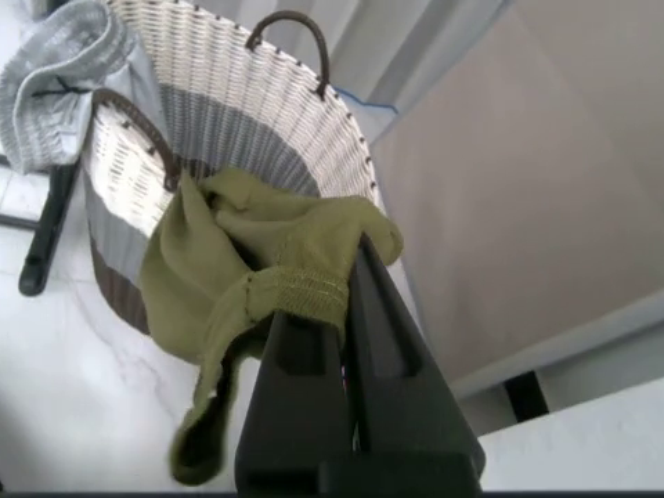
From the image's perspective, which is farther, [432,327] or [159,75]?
[432,327]

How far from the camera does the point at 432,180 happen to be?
48.20 inches

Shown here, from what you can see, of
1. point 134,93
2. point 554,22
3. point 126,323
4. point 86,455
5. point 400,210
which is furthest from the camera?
point 400,210

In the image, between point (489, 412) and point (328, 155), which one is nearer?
point (328, 155)

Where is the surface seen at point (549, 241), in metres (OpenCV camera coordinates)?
(0.428, -0.015, 0.924)

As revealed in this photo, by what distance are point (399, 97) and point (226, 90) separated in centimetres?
95.0

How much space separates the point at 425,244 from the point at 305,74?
638 millimetres

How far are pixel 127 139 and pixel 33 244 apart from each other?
1.549 feet

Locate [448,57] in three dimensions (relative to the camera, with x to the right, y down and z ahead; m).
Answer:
(0.361, -0.600, 1.430)

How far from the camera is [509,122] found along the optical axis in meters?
1.056

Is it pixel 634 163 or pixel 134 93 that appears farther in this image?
pixel 634 163

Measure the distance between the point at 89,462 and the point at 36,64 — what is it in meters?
0.586

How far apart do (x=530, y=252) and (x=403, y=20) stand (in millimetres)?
788

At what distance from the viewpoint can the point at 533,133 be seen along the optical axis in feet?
3.281

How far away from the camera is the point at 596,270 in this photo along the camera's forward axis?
84.6 cm

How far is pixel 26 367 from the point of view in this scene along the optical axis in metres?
0.693

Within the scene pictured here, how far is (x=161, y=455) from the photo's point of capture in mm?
721

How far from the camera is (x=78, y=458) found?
0.664m

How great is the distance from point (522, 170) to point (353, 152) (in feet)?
1.678

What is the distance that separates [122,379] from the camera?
0.755 m

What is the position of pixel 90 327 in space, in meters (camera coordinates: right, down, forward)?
(-0.441, 0.143, 0.774)

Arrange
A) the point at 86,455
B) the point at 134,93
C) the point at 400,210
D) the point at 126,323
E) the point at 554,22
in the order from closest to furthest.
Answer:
the point at 134,93
the point at 86,455
the point at 126,323
the point at 554,22
the point at 400,210

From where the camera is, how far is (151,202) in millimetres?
517
